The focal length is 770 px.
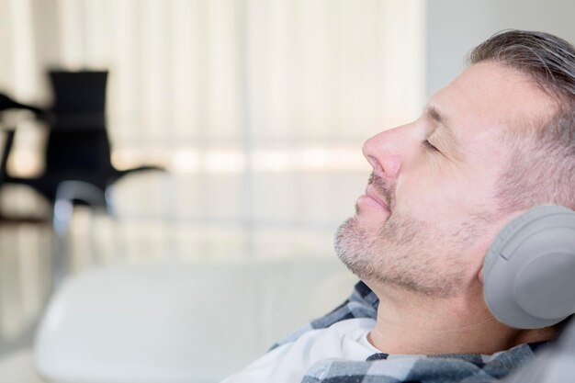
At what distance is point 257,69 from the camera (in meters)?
5.51

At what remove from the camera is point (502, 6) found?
179 centimetres

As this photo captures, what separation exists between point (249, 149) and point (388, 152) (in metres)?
4.69

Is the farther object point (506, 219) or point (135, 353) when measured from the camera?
point (135, 353)

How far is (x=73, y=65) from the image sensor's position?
609cm

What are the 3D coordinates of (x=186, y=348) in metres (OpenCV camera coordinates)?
(-0.18, 0.27, 1.34)

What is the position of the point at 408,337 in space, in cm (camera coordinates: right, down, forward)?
(15, 18, 93)

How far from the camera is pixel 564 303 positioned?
70cm

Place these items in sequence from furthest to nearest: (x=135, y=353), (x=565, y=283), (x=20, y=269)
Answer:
1. (x=20, y=269)
2. (x=135, y=353)
3. (x=565, y=283)

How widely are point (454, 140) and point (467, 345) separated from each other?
24 cm

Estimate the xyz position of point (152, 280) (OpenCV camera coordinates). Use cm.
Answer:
(-25, 16, 143)

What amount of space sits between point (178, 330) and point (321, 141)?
4.17 metres

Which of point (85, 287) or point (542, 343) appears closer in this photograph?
point (542, 343)

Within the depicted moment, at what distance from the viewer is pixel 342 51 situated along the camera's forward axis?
207 inches

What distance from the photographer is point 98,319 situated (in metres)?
1.40

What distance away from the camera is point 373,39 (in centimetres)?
520

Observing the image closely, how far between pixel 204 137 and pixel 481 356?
16.6ft

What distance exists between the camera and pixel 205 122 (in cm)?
575

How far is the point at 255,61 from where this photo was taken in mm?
5508

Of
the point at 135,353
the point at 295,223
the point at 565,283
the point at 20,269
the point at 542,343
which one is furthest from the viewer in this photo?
the point at 295,223

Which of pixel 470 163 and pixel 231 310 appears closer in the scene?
pixel 470 163

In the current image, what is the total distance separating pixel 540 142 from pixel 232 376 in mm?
508

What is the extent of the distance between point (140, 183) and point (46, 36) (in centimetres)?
142
